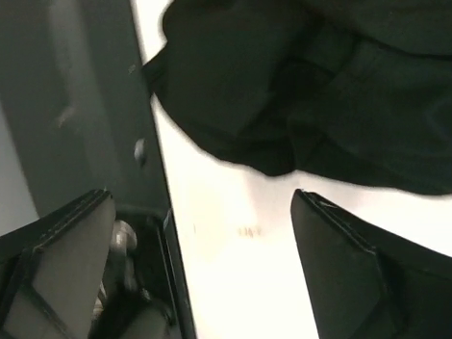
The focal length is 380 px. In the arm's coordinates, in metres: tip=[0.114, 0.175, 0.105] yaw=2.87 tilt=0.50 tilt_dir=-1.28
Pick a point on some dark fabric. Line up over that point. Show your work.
Dark fabric: pixel (338, 49)
Spot straight below the gripper: (235, 121)
Error right in the picture ≈ 0.049 m
Error up in the picture ≈ 0.045 m
Picture right, in the arm's axes = (cos(yaw), sin(yaw)) = (cos(2.87), sin(2.87)) = (-0.963, 0.268)
Picture up, in the arm's axes = (-sin(yaw), cos(yaw)) = (-0.268, -0.963)
Move = error right × picture right + error up × picture up = 0.049 × (-0.963, 0.268) + 0.045 × (-0.268, -0.963) = (-0.059, -0.030) m
New position = tip + move = (0.114, 0.175) + (-0.059, -0.030) = (0.055, 0.145) m
Length of the move = √((-0.059)² + (-0.030)²) = 0.066 m
Lined up before the move (within 0.02 m)? 0.066 ≥ 0.02, so no
